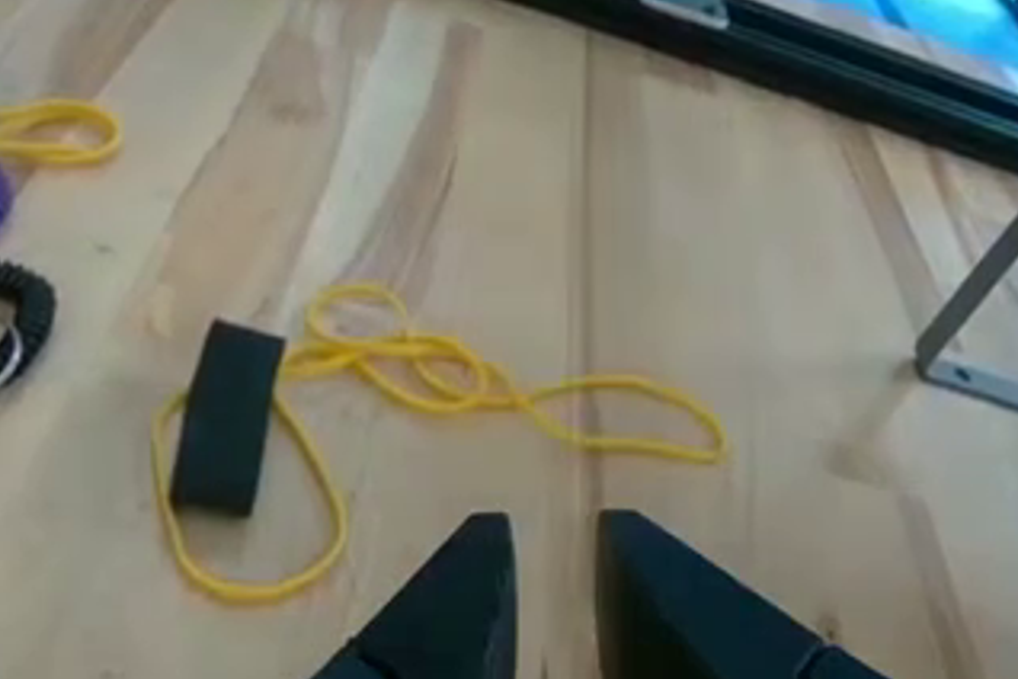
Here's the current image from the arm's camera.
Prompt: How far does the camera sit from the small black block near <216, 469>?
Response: That's 9.8 in.

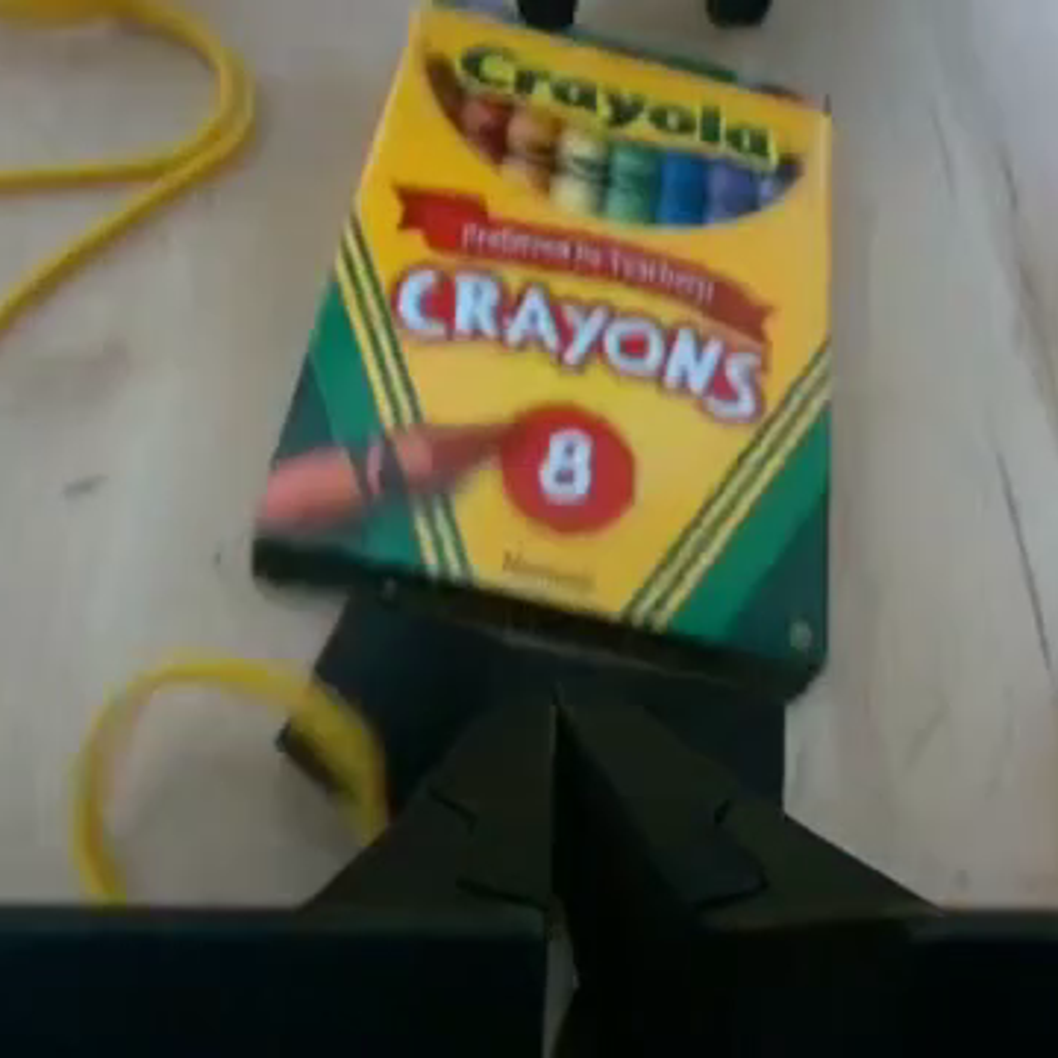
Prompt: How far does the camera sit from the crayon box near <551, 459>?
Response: That's 4.6 in.

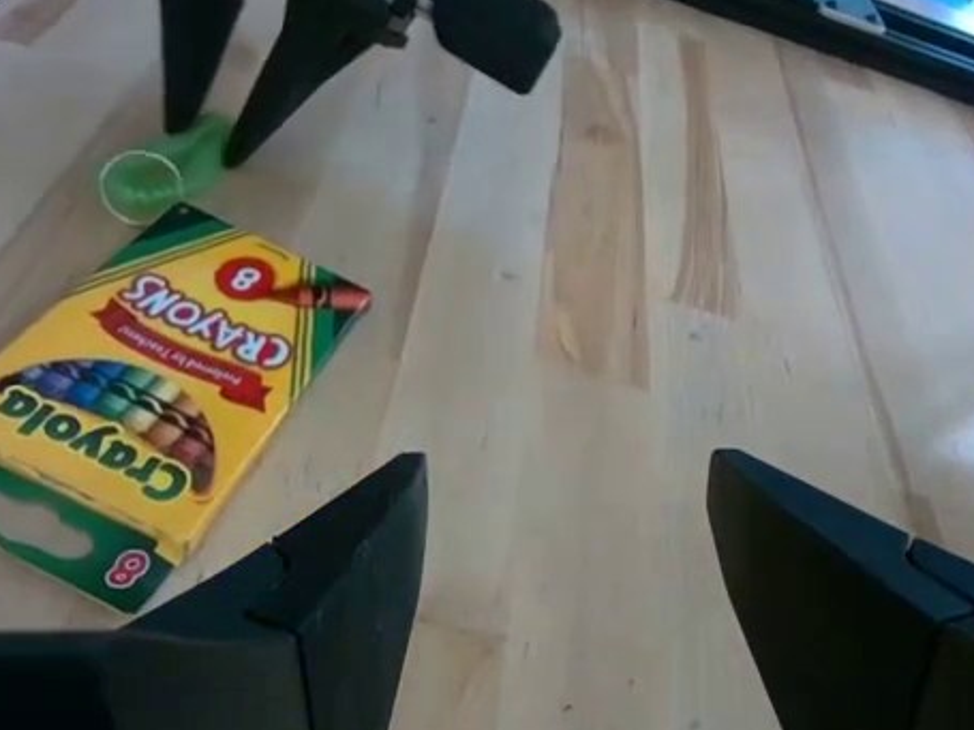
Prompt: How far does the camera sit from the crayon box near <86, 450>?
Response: That's 6.6 in.

